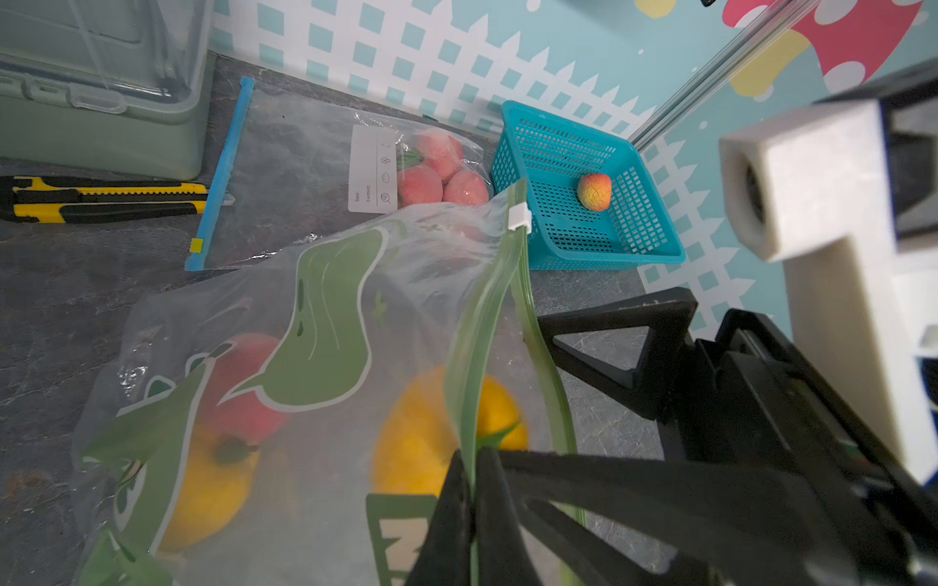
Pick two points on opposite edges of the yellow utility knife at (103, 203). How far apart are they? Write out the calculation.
Real span ~ 3.6 cm
Endpoints: (103, 181), (103, 222)
Span in the image = 222 - 181 = 41 px
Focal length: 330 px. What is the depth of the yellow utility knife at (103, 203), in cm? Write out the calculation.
Depth = focal length * real span / span in the image = 330 * 3.6 / 41 = 29.0 cm
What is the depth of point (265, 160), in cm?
39.1
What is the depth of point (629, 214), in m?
0.69
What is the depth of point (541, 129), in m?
0.57
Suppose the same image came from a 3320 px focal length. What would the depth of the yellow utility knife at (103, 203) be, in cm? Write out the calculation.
Depth = focal length * real span / span in the image = 3320 * 3.6 / 41 = 291.5 cm
